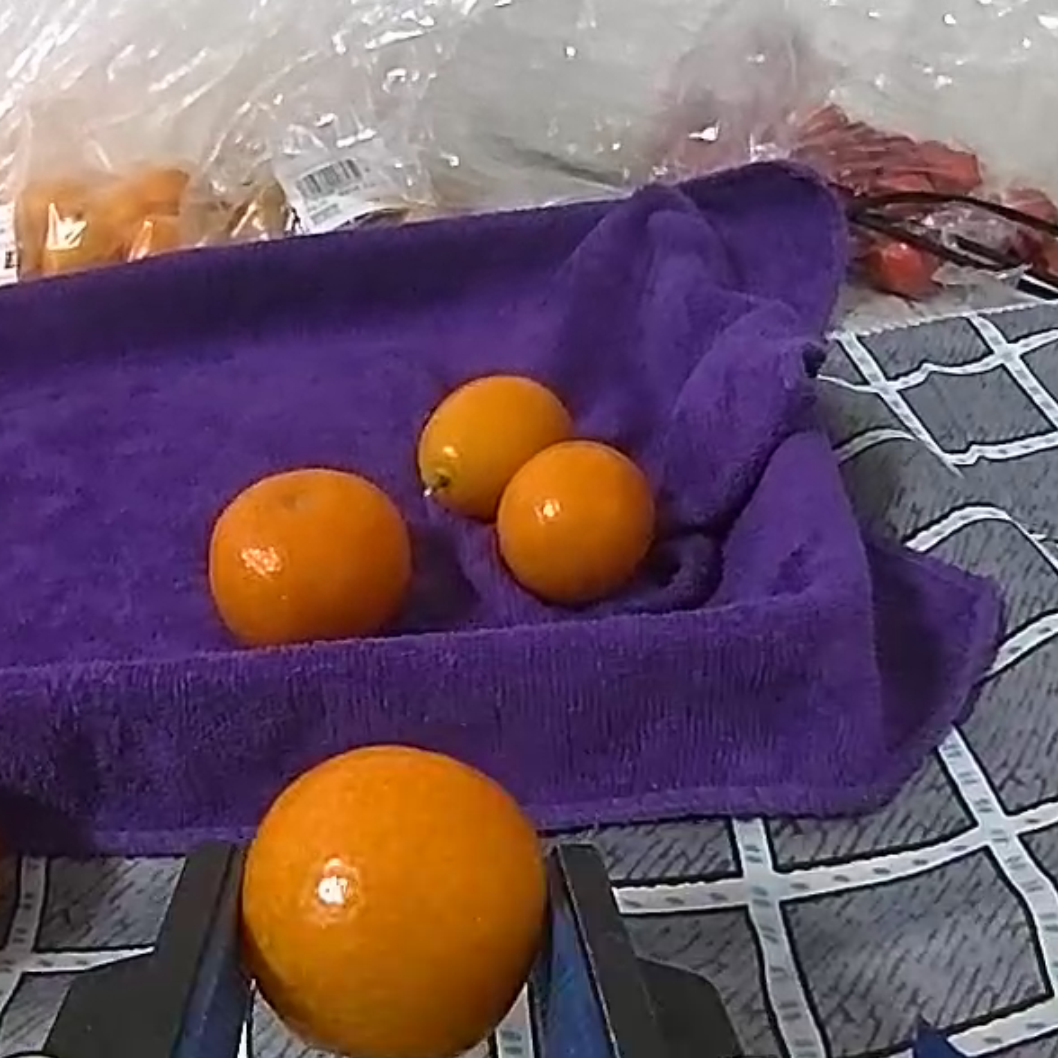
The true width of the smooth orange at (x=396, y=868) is 3.0 cm.
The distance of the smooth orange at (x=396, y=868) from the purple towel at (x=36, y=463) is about 24.3 cm.
